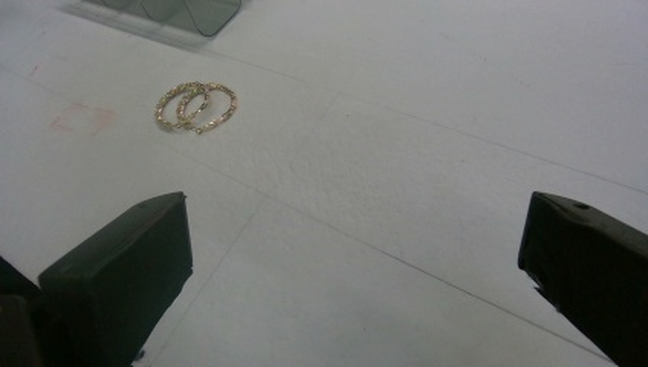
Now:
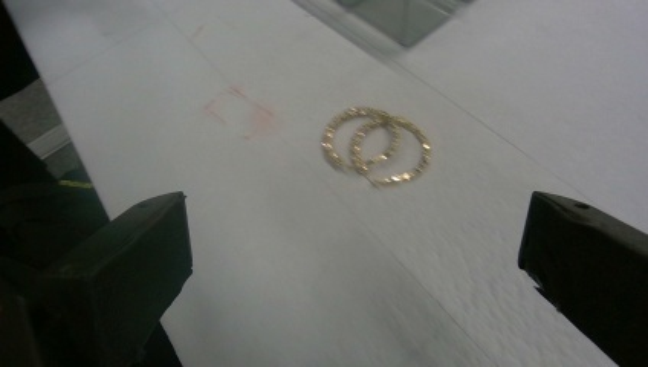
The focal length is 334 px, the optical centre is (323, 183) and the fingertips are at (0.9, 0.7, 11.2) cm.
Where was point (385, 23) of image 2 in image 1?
[189, 24]
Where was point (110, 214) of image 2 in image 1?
out of view
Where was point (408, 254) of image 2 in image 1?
[231, 167]
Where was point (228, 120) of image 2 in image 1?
[75, 126]
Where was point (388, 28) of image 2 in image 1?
[195, 27]
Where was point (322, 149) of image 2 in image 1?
[156, 122]
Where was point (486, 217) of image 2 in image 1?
[281, 126]
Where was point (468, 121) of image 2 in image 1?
[261, 72]
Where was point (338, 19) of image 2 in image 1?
[155, 32]
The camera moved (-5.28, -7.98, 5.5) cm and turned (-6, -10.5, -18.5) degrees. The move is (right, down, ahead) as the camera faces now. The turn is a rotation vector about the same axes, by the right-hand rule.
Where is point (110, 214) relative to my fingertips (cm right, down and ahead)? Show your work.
In image 1: out of view, so can't triangulate
Depth ≈ 19.6 cm
Right of the camera = (x - centre x) * depth / focal length = (110 - 323) * 19.6 / 334 = -12.5 cm
Down from the camera = (y - centre y) * depth / focal length = (214 - 183) * 19.6 / 334 = 1.8 cm
Offset = (right, down, depth) - fingertips = (-12.5, 1.8, 19.6) - (0.9, 0.7, 11.2) = (-13.4, 1.1, 8.4) cm
Between the fingers? no
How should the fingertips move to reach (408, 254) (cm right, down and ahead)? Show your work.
In image 1: (231, 167)
Lens distortion: small
Corrected for the turn = (231, 167) rotated by (6, 10.5, 18.5) degrees = (308, 115)
Disparity in y = 115 - 254 = -139 px
Pixels from centre = 115 - 183 = -68 px
Depth = (focal length * move down - pixels from centre * move ahead) / disparity = (334 * (-7.98) - (-68) * 5.5) / (-139) = (-2665.32 - (-374)) / (-139) = -2291.32 / (-139) = 16.5 cm
Right of the camera = (x - centre x) * depth / focal length = (408 - 323) * 16.5 / 334 = 4.2 cm
Down from the camera = (y - centre y) * depth / focal length = (254 - 183) * 16.5 / 334 = 3.5 cm
Offset = (right, down, depth) - fingertips = (4.2, 3.5, 16.5) - (0.9, 0.7, 11.2) = (3.3, 2.8, 5.3) cm
Between the fingers? no
